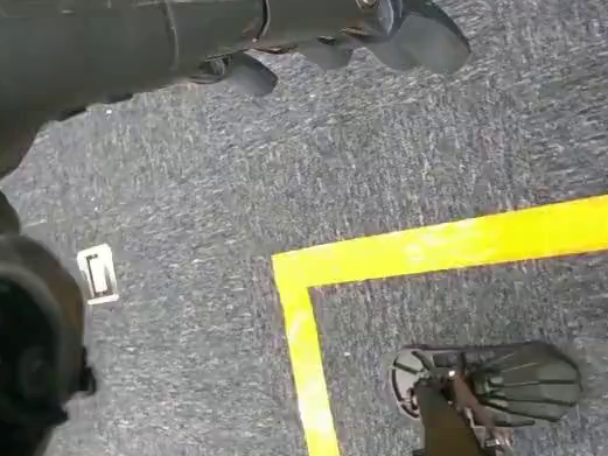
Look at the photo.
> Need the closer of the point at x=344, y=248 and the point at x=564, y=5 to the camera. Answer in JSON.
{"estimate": "point at x=564, y=5"}
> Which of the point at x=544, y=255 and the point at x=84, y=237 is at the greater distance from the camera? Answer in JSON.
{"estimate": "point at x=84, y=237"}
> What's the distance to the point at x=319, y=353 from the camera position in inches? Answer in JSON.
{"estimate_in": 29.7}
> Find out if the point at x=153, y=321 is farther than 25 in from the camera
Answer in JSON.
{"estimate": true}
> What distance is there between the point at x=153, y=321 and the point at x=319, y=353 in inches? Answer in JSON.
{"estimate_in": 15.1}
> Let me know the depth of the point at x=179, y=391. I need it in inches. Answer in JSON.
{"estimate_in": 37.9}
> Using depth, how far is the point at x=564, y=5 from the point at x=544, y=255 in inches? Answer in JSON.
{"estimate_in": 10.7}
